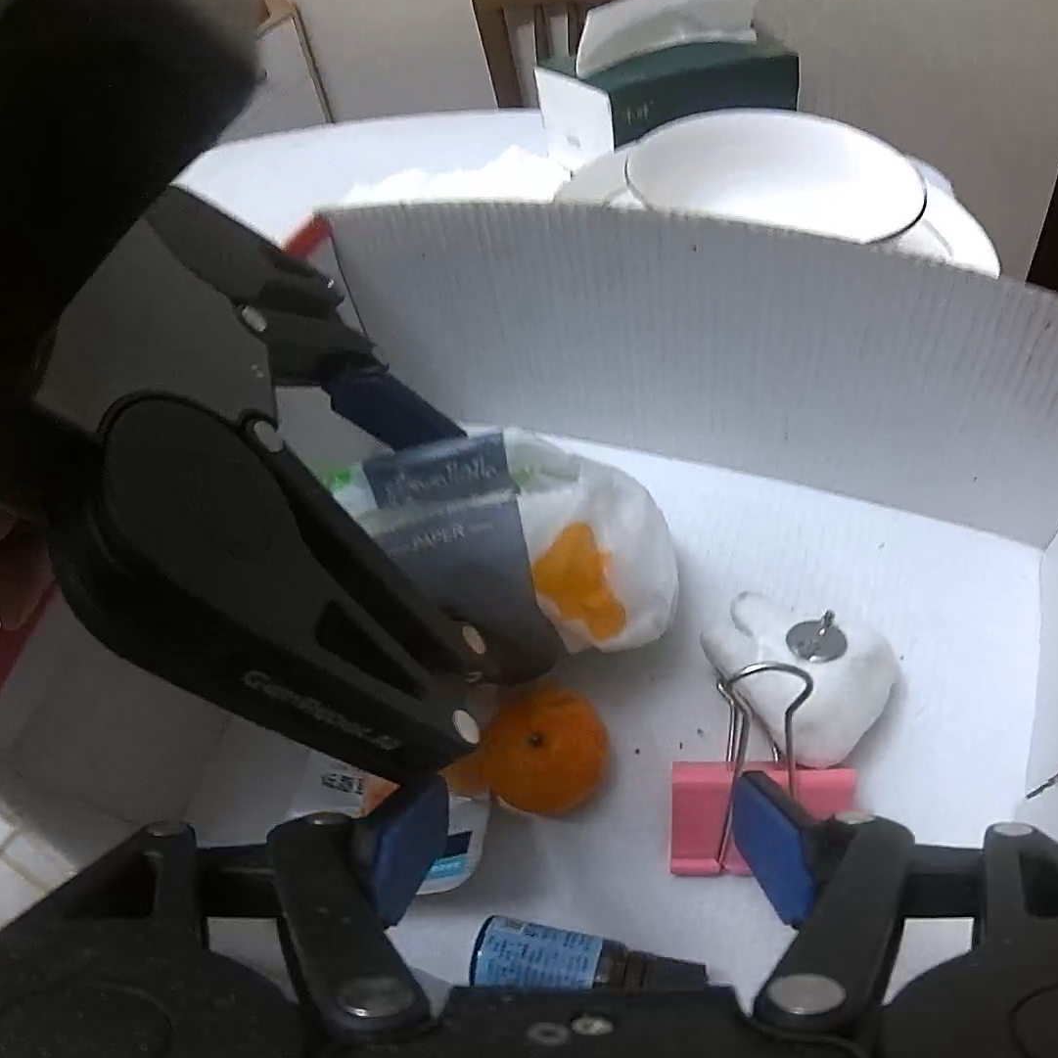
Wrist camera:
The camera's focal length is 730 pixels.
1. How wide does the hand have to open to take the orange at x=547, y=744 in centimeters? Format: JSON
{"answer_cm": 3.6}
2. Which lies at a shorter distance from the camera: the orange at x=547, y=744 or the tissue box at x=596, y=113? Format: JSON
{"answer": "orange"}
